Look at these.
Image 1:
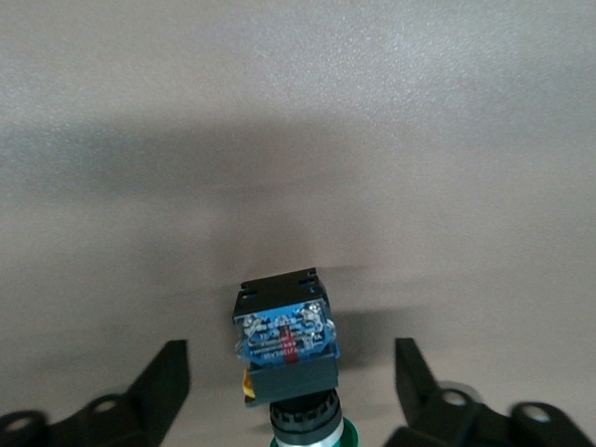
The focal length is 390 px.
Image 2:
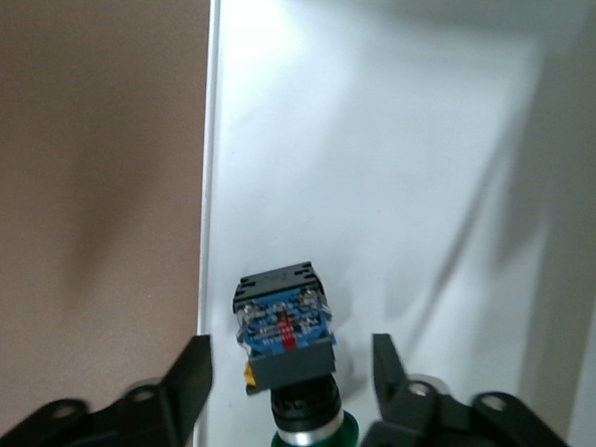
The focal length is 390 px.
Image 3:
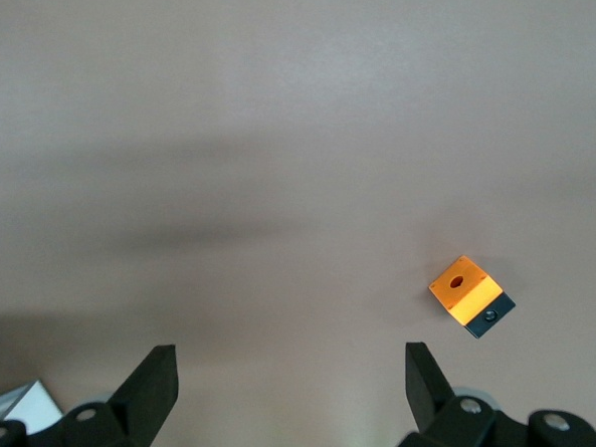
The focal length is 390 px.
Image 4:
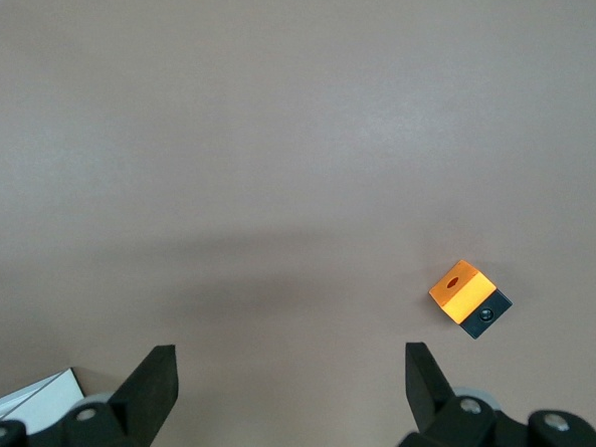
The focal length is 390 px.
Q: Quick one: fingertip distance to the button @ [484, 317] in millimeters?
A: 436mm
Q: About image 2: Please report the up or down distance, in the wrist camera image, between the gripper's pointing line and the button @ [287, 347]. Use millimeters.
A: up 7mm
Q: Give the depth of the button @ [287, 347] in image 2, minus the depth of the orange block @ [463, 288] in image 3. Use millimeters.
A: -370mm
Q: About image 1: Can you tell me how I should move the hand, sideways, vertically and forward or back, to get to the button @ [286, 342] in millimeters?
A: left 0mm / up 16mm / back 26mm
